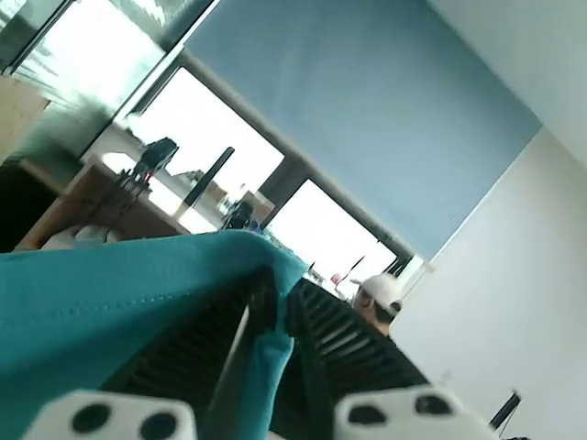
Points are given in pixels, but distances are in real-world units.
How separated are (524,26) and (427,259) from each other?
5.196 feet

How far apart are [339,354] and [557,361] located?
154.99 inches

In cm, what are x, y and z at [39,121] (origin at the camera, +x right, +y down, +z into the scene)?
(-112.1, -42.2, 176.8)

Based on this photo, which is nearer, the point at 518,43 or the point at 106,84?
the point at 106,84

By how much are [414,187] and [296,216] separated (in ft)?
3.12

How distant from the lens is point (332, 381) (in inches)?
3.38

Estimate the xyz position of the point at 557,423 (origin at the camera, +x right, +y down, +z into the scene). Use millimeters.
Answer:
(2067, 1649, 3348)

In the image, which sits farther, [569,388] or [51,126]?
[569,388]

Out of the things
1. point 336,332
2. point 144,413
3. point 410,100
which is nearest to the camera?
point 144,413

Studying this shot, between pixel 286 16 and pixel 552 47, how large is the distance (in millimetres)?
1572

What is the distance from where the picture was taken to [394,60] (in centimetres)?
273.0

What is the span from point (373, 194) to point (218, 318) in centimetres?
286.3

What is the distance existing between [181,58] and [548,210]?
2857 millimetres

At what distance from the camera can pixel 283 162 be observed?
10.185 ft

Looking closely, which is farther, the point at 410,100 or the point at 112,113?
the point at 410,100

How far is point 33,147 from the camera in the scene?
73.07 inches

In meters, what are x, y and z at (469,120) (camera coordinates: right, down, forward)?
(1.157, -0.694, 2.886)

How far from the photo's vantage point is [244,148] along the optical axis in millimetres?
2944

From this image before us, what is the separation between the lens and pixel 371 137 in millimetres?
2816

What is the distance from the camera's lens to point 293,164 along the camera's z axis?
10.216ft

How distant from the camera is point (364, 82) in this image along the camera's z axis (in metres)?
2.73

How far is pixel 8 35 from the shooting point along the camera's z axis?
1.31 m

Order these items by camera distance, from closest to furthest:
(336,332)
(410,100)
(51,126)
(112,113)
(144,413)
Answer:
(144,413)
(336,332)
(51,126)
(112,113)
(410,100)
